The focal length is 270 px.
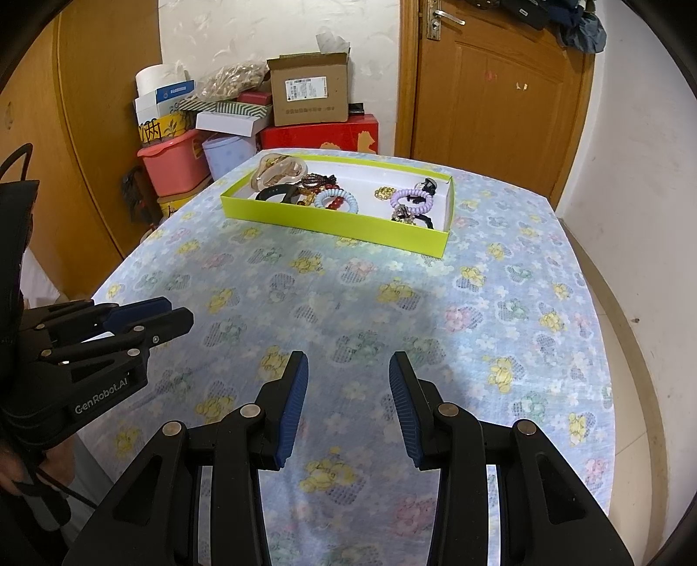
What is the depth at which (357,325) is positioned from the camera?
0.211m

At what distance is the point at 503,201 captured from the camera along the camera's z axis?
14.06 inches

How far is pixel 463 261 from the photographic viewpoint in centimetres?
26.0

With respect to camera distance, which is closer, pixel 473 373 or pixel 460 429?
pixel 460 429

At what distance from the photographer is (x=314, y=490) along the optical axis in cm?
12.8

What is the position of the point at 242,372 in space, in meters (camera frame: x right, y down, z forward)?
(-0.078, 0.060, 0.182)

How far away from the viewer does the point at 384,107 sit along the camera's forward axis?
840mm

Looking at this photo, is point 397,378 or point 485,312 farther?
point 485,312

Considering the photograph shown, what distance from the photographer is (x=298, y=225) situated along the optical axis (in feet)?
0.966

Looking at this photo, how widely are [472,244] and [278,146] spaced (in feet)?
2.542

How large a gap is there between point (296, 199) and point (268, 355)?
0.216 meters

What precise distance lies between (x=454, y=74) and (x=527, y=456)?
1.099 meters

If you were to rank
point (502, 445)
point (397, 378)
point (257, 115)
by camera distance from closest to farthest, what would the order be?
point (502, 445), point (397, 378), point (257, 115)

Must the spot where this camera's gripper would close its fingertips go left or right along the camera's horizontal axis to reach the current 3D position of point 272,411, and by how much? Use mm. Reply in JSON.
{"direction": "left", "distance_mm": 24}

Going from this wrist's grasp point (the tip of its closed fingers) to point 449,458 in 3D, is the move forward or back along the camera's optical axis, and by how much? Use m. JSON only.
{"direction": "back", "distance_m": 0.072}

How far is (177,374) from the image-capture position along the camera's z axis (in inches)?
6.95

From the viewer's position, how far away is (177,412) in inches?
6.15

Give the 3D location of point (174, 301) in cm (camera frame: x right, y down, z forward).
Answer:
(-17.3, 0.9, 22.8)

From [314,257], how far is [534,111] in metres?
1.188

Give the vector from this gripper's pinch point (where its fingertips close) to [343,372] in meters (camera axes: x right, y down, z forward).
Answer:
(-0.004, 0.021, 0.054)

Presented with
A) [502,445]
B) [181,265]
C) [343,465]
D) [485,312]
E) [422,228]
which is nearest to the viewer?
[502,445]

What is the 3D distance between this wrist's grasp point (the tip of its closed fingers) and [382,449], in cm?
6.8

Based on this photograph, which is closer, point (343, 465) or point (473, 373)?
point (343, 465)

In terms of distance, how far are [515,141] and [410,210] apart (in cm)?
100.8

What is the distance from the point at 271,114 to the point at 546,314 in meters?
0.925

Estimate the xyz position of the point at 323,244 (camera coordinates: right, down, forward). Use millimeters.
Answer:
(-25, -51, 280)

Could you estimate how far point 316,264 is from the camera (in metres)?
0.258
